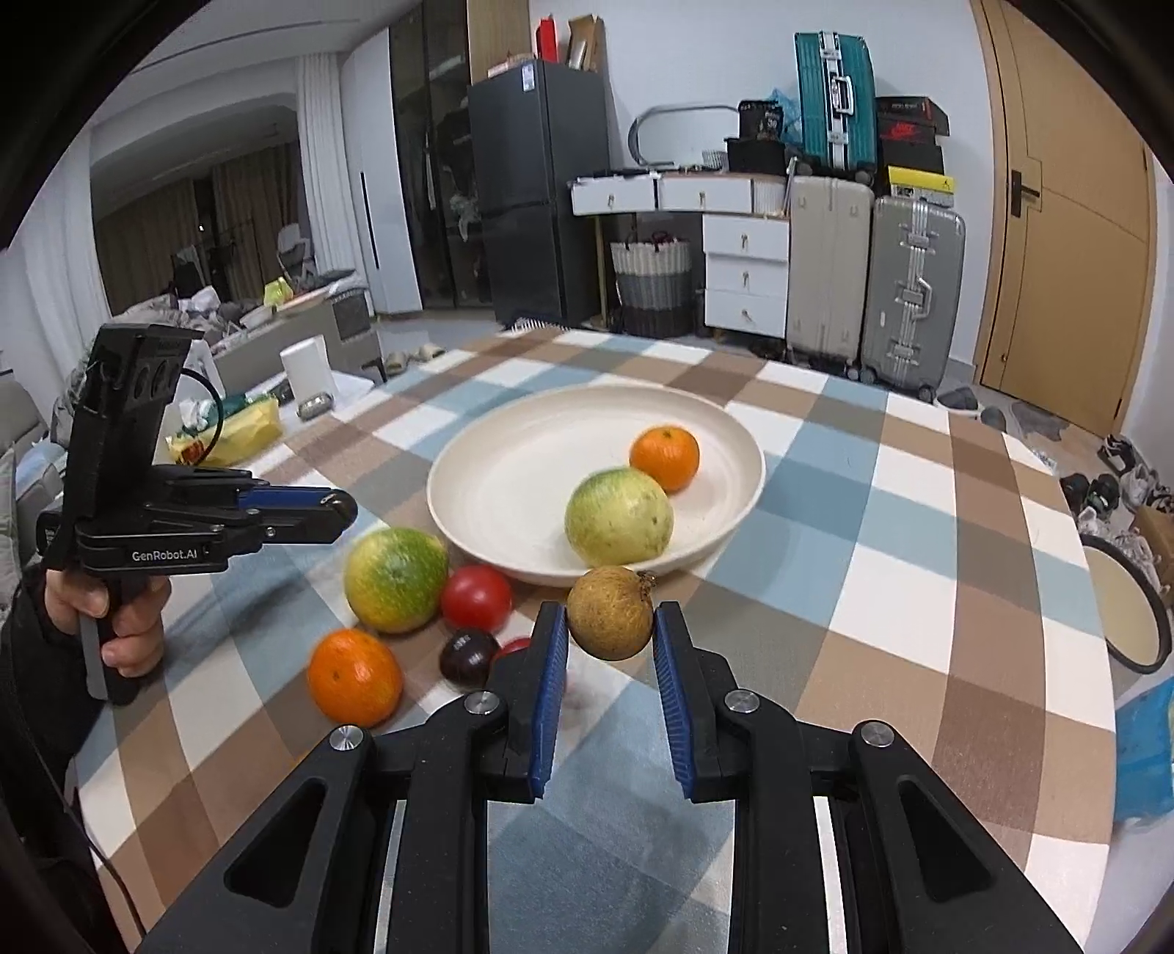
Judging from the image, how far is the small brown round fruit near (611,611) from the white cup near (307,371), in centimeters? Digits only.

82.7

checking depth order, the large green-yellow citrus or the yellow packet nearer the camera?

large green-yellow citrus

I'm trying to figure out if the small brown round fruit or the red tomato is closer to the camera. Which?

small brown round fruit

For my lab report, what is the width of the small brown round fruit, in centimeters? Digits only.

2.2

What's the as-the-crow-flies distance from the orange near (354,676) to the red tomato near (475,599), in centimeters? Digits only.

6.1

